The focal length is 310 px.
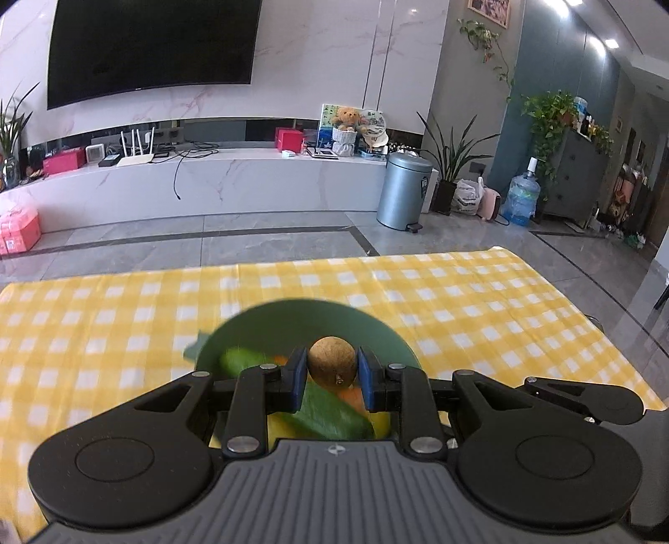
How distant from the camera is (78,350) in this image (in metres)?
0.285

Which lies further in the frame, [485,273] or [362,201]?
[362,201]

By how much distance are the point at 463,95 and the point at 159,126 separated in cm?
193.7

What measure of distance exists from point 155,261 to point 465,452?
133.4 centimetres

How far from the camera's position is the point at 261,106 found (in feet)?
4.863

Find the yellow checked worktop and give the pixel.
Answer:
(481, 301)

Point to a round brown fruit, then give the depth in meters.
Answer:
(333, 362), 0.143 meters

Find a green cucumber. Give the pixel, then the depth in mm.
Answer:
(335, 414), 192 mm

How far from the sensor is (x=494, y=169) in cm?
217.8

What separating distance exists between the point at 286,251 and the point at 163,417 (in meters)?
1.286

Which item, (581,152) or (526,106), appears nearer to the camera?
(526,106)

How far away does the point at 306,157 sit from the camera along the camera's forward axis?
1.542m

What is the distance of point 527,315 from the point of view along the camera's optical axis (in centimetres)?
48.4

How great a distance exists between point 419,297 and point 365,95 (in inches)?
62.30

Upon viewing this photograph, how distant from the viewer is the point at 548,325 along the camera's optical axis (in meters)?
0.468

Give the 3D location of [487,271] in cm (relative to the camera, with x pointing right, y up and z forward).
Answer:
(31.5, 1.7, 59.3)

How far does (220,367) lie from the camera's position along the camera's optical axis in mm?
254

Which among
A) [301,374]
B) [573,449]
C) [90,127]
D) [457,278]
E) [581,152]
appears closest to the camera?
[573,449]

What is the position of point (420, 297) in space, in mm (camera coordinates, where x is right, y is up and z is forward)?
(136, -29, 488)

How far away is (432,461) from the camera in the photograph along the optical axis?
0.055 meters

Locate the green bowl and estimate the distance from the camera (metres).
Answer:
(376, 331), 0.307 metres
